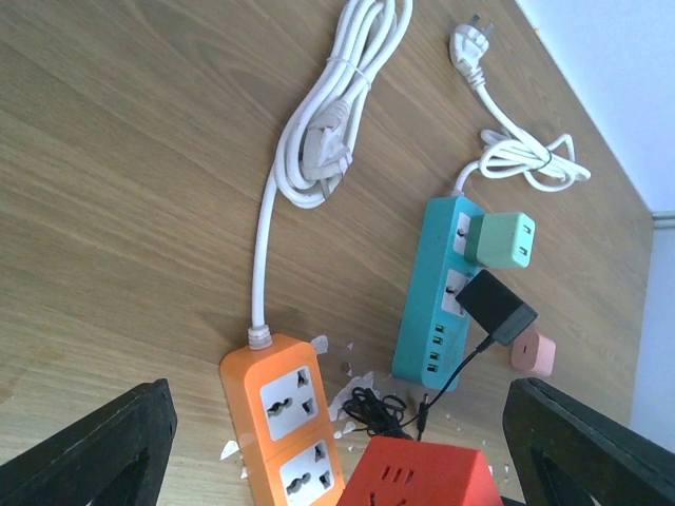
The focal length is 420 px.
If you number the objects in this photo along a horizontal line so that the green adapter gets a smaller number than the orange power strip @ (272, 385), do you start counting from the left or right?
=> right
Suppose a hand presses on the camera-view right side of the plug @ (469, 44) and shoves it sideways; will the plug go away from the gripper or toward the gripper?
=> toward the gripper
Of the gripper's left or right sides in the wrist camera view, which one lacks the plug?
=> left
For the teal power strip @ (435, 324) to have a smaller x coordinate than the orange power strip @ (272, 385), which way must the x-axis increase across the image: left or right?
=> left
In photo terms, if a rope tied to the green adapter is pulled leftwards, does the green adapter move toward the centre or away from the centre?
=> toward the centre
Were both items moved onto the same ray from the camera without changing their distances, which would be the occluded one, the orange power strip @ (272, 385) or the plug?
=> the plug
